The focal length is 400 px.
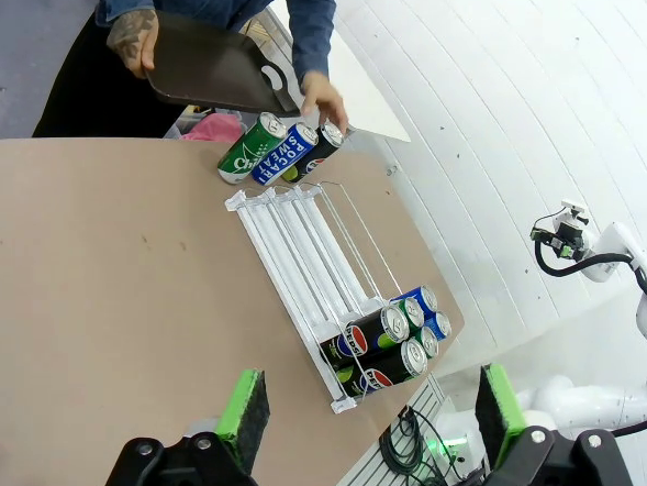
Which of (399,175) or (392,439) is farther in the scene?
(399,175)

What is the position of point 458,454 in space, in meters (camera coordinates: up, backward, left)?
(-0.571, -0.934, -0.371)

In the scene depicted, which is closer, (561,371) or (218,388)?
(218,388)

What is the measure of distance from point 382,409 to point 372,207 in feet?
1.718

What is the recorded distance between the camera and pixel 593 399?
2.362ft

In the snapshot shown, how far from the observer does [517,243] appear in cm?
180.9

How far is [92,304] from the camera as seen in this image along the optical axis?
389mm

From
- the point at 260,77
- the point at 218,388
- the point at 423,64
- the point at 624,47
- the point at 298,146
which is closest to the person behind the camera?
the point at 218,388

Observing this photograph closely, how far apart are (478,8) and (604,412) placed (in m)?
1.934

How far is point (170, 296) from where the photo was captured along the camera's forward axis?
47.3 centimetres

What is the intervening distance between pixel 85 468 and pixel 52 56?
2.065m

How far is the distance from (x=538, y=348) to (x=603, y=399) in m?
1.179

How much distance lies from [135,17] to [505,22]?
6.039 ft

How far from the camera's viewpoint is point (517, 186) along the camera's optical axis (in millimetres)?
1775

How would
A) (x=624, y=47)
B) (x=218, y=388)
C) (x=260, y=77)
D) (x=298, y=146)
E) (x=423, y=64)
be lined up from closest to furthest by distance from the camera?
(x=218, y=388) < (x=298, y=146) < (x=260, y=77) < (x=624, y=47) < (x=423, y=64)

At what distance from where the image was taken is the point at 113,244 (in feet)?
1.453

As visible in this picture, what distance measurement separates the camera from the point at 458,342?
6.821 feet

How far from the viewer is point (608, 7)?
4.413 feet

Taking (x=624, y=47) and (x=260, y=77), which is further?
(x=624, y=47)

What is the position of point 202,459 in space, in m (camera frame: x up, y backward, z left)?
(-0.055, -0.088, 0.030)

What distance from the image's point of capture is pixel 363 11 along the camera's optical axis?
2126mm

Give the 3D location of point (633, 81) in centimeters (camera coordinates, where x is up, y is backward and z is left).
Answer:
(76.5, -135.5, -146.6)

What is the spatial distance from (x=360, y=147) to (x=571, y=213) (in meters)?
1.508
